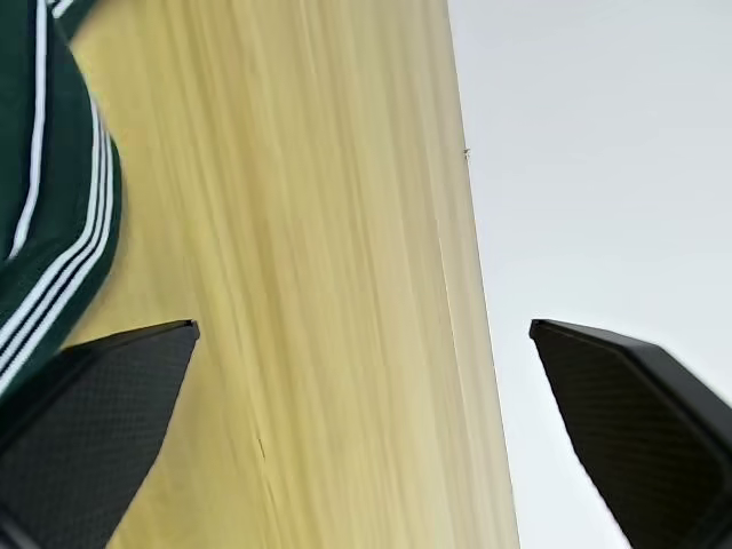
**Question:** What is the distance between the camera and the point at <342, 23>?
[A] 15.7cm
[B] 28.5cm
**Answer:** [B]

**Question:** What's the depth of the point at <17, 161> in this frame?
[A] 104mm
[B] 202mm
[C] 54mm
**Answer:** [A]

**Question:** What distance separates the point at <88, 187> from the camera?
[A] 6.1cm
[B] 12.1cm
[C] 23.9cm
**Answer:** [B]

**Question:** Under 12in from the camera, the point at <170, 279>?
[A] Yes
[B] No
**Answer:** [A]

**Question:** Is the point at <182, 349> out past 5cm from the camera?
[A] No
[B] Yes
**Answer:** [B]

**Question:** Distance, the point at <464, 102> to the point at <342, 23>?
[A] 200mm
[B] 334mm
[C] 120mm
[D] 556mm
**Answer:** [B]

